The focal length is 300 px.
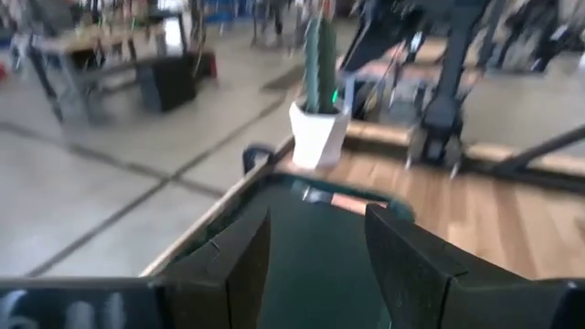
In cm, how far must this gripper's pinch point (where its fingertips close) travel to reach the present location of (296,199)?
54.1

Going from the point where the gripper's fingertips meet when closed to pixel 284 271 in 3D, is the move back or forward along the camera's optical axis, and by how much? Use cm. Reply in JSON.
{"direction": "forward", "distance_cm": 37.5}

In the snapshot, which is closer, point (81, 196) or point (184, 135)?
point (81, 196)

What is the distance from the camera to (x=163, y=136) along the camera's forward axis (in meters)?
2.935

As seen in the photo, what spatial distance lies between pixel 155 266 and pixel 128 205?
178.5 centimetres

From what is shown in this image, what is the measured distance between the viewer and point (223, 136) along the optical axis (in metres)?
2.922

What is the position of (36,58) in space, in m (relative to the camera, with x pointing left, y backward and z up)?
(2.801, -3.175, 1.182)

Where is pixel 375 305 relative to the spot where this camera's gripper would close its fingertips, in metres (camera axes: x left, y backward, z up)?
(-0.108, -0.319, -0.183)

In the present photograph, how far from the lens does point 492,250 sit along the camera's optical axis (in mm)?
515

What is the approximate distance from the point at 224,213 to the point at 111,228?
1.612 metres

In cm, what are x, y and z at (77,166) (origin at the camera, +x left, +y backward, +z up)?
(182.7, -246.4, 0.2)

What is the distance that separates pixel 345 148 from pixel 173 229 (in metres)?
1.370

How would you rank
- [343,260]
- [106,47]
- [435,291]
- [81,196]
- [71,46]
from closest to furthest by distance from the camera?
[435,291], [343,260], [81,196], [71,46], [106,47]

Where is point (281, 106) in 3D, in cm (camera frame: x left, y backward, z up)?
(16.3, -360.8, 73.7)

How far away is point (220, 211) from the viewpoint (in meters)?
0.590

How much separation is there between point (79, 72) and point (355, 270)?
11.697 feet

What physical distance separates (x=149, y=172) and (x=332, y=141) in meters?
2.093

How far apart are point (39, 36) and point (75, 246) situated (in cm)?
252.9

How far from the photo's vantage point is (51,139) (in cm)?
290.0

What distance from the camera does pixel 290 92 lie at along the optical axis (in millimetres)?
4045

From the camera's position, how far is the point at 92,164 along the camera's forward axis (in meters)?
2.478

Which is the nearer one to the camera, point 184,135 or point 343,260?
point 343,260

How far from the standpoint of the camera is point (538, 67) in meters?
1.460

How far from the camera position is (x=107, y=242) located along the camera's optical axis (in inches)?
67.67

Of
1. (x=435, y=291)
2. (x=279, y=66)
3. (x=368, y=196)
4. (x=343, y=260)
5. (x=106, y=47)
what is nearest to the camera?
(x=435, y=291)

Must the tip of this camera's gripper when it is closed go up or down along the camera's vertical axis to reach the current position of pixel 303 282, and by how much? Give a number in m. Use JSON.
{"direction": "down", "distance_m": 0.163}

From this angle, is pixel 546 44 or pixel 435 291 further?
pixel 546 44
